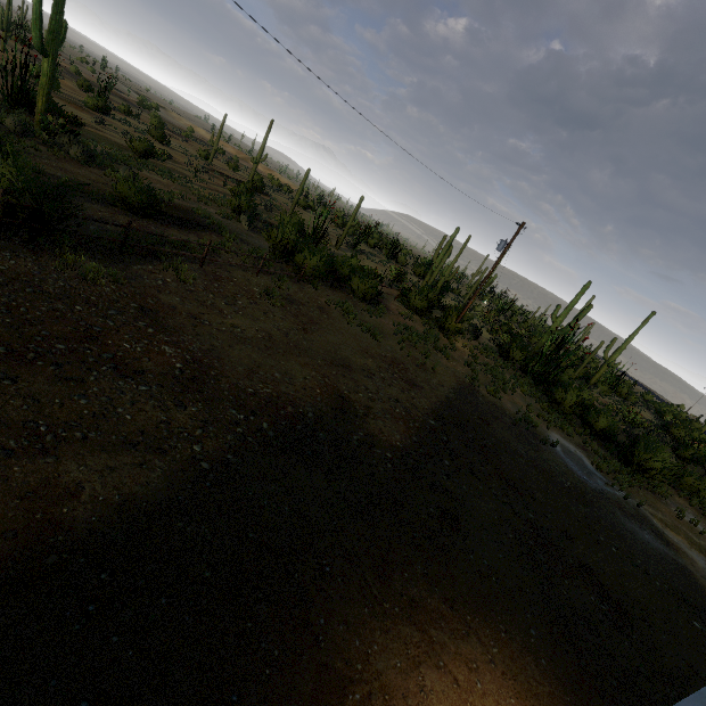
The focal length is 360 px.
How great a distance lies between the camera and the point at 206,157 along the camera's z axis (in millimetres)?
54622

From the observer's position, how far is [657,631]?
295 inches

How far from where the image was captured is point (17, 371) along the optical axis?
5.12m

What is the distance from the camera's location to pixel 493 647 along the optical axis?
494 cm

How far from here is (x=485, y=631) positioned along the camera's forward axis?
5.12 meters

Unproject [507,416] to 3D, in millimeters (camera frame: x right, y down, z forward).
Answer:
(6723, 2740, 15739)

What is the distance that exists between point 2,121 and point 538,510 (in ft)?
91.8

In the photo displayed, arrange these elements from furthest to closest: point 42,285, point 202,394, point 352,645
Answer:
point 42,285 → point 202,394 → point 352,645

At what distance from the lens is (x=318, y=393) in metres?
8.76

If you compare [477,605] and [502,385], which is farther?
[502,385]

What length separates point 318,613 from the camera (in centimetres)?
414

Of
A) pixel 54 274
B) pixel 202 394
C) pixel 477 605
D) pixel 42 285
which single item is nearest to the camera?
pixel 477 605

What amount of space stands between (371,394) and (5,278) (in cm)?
830

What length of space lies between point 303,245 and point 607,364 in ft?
121

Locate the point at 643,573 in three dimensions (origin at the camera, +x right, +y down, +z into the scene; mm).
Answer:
(7693, 5815, 9489)

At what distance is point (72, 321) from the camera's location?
6.73m

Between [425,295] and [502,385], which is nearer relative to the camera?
[502,385]

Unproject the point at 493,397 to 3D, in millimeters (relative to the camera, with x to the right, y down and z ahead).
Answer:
(6734, 2140, 17305)

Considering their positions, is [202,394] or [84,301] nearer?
[202,394]

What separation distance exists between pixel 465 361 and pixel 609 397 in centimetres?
3003

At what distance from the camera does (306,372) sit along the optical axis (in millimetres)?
9389

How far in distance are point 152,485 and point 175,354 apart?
339 cm

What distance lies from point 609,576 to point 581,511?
8.40 feet
